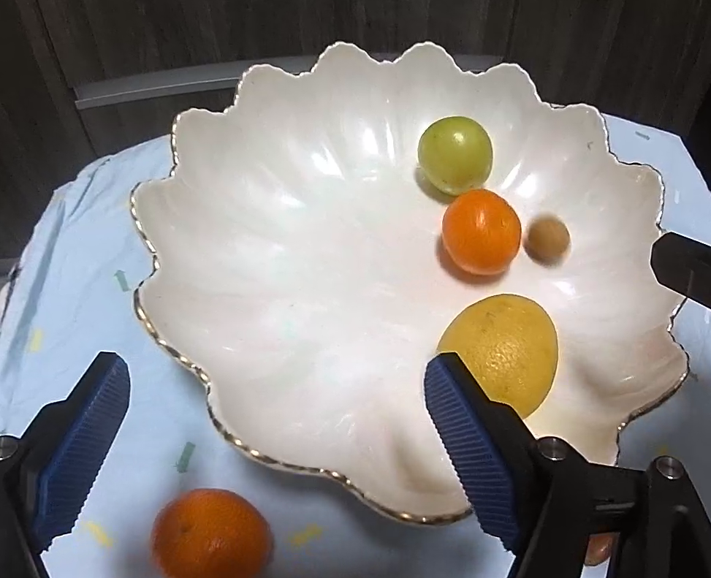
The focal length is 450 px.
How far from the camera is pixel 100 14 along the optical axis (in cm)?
38.6

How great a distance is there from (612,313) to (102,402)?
0.784 feet

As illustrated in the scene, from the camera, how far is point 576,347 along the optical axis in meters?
0.22

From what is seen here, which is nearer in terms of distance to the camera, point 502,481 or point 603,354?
point 502,481

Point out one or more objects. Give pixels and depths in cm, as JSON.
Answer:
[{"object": "orange", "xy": [210, 542], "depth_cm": 13.8}, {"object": "scalloped white bowl", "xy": [282, 268], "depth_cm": 24.6}]

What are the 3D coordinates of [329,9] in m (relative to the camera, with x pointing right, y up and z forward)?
(-0.019, 0.318, 0.445)

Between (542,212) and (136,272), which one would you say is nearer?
(136,272)

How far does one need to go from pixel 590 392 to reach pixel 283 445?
146 millimetres

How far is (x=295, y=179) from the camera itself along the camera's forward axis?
0.894 feet

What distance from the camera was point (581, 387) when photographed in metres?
0.20

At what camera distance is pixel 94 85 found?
462 millimetres

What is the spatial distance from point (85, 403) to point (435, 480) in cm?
13.0

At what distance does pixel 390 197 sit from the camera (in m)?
0.28

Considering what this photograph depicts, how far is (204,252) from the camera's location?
21.6 centimetres

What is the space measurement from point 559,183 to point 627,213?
0.06m

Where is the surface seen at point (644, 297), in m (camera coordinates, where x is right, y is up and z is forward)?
(0.155, -0.009, 0.204)

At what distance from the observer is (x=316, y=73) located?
269 millimetres

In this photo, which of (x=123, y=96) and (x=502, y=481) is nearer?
(x=502, y=481)
